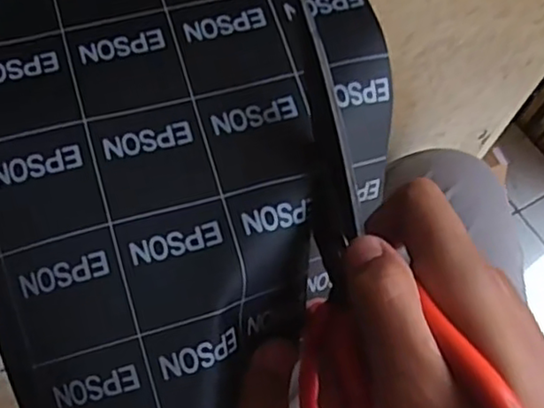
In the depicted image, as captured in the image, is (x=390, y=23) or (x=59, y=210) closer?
(x=59, y=210)

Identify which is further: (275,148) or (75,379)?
(275,148)

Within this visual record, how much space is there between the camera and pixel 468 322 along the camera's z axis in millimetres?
195

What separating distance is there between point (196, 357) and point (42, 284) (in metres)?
0.059

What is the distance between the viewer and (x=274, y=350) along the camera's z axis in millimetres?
235

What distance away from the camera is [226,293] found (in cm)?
21.6

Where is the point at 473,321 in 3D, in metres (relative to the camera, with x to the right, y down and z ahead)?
(0.061, 0.036, 0.195)

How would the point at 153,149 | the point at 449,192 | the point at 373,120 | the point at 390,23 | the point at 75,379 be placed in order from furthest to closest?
the point at 449,192
the point at 390,23
the point at 373,120
the point at 153,149
the point at 75,379

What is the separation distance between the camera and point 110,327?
0.690 feet

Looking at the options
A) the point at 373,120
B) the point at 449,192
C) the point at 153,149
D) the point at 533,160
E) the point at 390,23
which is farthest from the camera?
the point at 533,160

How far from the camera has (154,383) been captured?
0.207 meters

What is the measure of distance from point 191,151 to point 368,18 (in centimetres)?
9.0

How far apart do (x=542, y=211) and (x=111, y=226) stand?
101.5 cm

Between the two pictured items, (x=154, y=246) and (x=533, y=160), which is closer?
(x=154, y=246)

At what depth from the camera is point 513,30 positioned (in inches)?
19.09

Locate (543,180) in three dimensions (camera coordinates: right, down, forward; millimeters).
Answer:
(454, -35, 1114)

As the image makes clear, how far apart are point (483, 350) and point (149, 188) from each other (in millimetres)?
122

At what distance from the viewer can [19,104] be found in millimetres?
232

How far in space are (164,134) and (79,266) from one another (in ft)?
0.186

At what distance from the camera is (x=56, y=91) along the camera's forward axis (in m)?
0.235

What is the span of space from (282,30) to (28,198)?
11.5cm

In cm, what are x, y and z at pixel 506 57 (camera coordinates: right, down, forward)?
(17.9, -11.0, 51.8)

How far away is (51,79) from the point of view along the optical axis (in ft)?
0.777
